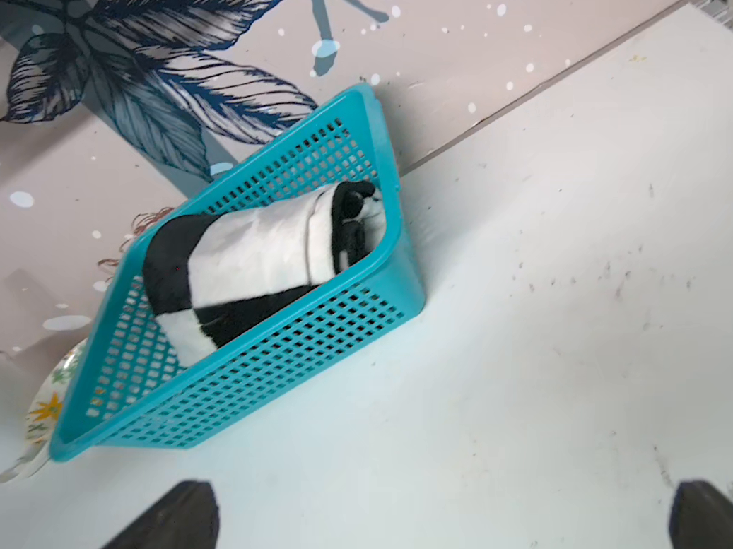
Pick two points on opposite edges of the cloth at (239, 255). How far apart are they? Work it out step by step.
Actual size ≈ 23.5 cm
Edges: (152, 310), (358, 182)
Apparent size = √((358 − 152)² + (310 − 182)²) = 243 px
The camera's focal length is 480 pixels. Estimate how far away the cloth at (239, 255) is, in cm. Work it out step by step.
Distance from the camera = focal length × actual size ÷ apparent size = 480 × 23.5 ÷ 243 = 46.4 cm
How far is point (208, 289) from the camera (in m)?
0.434
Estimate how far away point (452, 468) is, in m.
0.322
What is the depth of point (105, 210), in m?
0.625
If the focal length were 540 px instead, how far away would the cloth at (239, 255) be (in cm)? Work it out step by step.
Distance from the camera = focal length × actual size ÷ apparent size = 540 × 23.5 ÷ 243 = 52.2 cm
